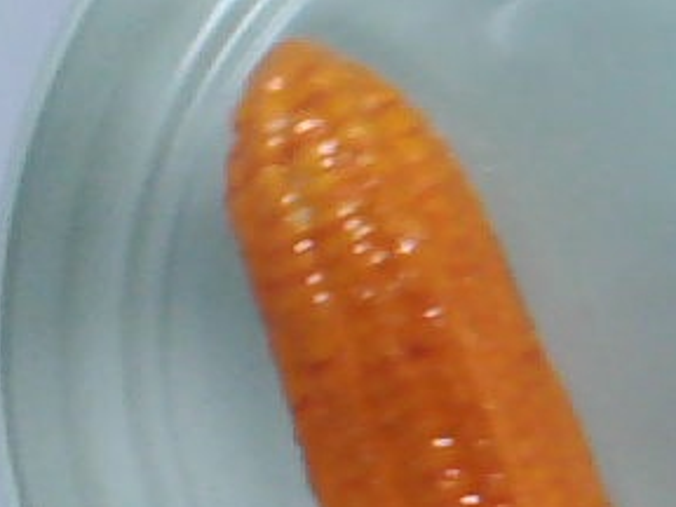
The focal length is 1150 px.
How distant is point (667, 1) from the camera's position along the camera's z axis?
190mm

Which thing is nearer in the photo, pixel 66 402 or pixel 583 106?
pixel 583 106

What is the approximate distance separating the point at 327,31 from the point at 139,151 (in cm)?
4.1

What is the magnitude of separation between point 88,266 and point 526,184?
83mm

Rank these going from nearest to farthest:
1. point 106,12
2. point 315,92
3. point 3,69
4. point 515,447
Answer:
point 515,447, point 315,92, point 106,12, point 3,69

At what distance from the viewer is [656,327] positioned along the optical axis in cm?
18.9

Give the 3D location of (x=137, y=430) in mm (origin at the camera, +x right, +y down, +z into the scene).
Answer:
(-37, 33, 221)

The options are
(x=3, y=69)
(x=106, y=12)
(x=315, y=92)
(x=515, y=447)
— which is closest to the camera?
(x=515, y=447)

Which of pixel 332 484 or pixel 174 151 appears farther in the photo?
pixel 174 151

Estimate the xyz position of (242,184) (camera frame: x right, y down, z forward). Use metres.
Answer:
(-0.014, -0.011, 0.183)

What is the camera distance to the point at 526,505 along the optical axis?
15.7 cm

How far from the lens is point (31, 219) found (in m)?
0.22

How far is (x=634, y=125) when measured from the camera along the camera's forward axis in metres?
0.19

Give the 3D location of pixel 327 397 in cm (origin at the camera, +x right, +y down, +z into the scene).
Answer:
(-0.2, 2.1, 17.1)

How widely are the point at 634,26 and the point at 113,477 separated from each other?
12.3 centimetres

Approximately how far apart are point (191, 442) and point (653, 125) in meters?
0.10

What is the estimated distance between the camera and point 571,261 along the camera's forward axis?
19.6cm

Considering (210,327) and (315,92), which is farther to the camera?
(210,327)

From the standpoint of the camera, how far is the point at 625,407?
19.0 centimetres

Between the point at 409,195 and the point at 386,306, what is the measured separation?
17 mm

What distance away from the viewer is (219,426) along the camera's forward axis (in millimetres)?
219

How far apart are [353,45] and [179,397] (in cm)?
7.3

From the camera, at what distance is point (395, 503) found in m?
0.16
